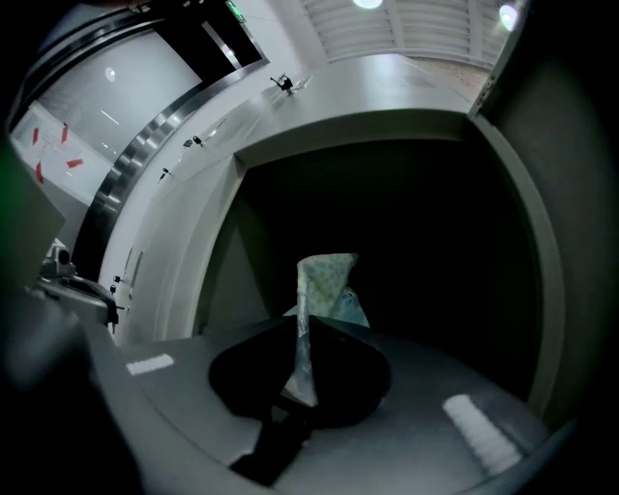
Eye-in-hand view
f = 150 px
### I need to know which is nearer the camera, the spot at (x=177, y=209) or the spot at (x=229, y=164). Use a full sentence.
Between the spot at (x=177, y=209) and the spot at (x=229, y=164), the one more in the foreground is the spot at (x=229, y=164).

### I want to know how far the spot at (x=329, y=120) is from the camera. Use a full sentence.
The depth of the spot at (x=329, y=120) is 10.8 centimetres.

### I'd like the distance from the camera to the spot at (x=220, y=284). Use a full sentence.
In this image, the depth of the spot at (x=220, y=284) is roughly 15.4 centimetres.

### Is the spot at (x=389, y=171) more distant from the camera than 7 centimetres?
Yes.

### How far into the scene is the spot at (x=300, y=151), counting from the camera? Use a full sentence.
The image puts the spot at (x=300, y=151) at a depth of 13.8 centimetres.

